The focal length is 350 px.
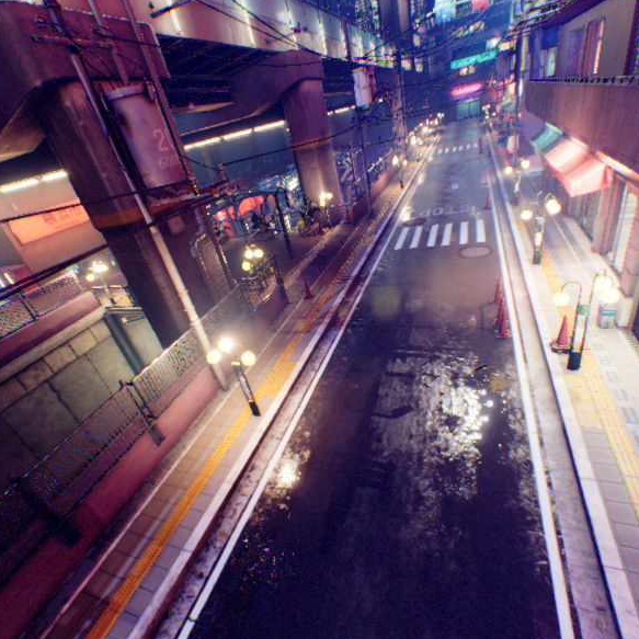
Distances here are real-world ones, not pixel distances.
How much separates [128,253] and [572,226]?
1678 centimetres

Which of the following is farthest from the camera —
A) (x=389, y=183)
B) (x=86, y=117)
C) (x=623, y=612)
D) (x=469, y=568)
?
(x=389, y=183)

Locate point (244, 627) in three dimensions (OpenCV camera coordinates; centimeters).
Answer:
(-112, 465, 528)

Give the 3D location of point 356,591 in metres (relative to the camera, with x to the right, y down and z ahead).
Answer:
(0.57, 4.17, 5.38)

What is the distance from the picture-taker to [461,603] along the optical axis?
498 cm

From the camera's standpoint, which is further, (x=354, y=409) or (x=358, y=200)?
(x=358, y=200)

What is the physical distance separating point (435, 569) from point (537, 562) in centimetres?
148

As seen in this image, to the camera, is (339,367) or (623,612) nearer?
(623,612)

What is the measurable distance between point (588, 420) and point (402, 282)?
8.26 meters

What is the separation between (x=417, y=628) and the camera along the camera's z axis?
15.9 ft

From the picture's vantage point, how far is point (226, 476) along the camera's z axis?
7.49 meters

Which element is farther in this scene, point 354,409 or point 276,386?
point 276,386

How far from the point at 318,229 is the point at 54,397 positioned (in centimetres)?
1582

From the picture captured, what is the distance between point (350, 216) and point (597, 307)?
14610mm

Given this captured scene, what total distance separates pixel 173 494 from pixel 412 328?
7.88 m

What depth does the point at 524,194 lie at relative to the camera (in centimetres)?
1970

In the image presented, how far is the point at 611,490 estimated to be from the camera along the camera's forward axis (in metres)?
5.63

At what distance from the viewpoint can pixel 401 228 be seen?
19.9 meters

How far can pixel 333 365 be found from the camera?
34.0 feet

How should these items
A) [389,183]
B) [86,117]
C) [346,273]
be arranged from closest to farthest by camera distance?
1. [86,117]
2. [346,273]
3. [389,183]

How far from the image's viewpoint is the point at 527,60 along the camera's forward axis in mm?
25310

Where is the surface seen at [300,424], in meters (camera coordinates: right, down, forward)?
(-0.46, 2.59, 8.60)

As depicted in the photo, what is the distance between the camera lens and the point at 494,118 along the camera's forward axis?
56.6 meters
